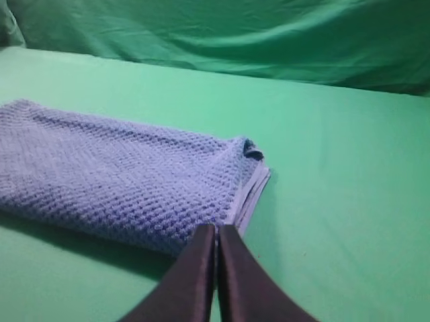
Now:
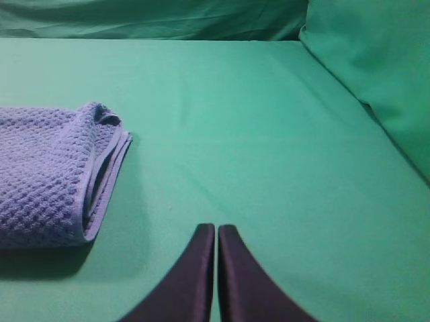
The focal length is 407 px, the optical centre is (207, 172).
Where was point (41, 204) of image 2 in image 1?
[196, 221]
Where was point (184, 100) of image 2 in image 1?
[324, 145]
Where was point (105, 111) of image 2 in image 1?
[251, 146]
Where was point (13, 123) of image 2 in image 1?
[175, 143]
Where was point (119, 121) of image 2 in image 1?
[262, 157]
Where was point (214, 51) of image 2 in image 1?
[359, 100]
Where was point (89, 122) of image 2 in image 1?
[239, 154]
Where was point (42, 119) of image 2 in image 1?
[198, 143]
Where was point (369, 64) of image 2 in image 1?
out of view
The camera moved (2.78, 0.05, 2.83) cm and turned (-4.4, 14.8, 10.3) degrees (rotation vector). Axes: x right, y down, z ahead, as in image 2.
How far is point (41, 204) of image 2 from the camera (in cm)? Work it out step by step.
In image 1: (196, 221)
Lens distortion: small
Without the rotation = (196, 221) rotated by (4.4, -14.8, -10.3) degrees = (95, 202)
Parallax in x = 95 - 41 = 54 px
Pixels from centre = 95 - 207 = -112 px
Depth = (focal length * move right - pixels from centre * move ahead) / parallax = (407 * 2.78 - (-112) * 2.83) / 54 = (1131.46 - (-316.96)) / 54 = 1448.42 / 54 = 26.8 cm
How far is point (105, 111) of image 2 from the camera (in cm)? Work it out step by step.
In image 1: (251, 146)
Lens distortion: small
Without the rotation = (251, 146) rotated by (4.4, -14.8, -10.3) degrees = (137, 116)
Parallax in x = 137 - 105 = 32 px
Pixels from centre = 137 - 207 = -70 px
Depth = (focal length * move right - pixels from centre * move ahead) / parallax = (407 * 2.78 - (-70) * 2.83) / 32 = (1131.46 - (-198.1)) / 32 = 1329.56 / 32 = 41.5 cm
